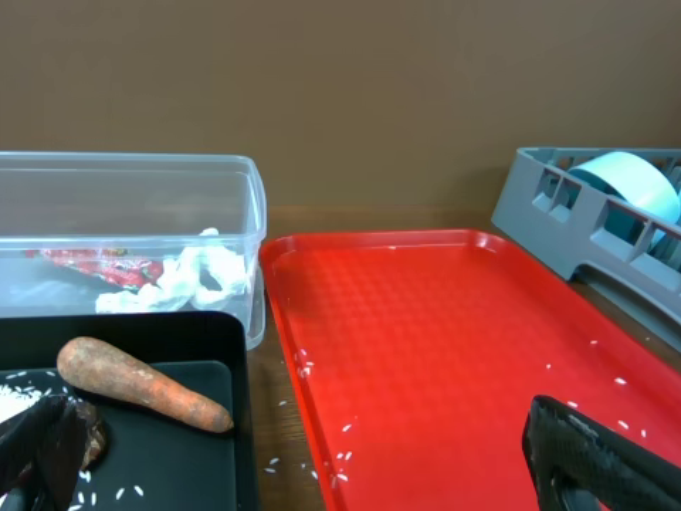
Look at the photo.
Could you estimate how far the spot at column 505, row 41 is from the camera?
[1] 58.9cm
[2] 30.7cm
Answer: 1
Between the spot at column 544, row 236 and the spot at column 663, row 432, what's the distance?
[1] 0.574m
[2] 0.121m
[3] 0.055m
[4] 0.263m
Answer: 4
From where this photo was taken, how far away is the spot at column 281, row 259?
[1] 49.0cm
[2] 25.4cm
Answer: 1
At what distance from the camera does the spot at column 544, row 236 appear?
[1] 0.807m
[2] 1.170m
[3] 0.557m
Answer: 3
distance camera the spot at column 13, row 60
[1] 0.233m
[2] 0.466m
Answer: 2
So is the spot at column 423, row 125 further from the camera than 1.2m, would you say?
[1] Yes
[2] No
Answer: 2
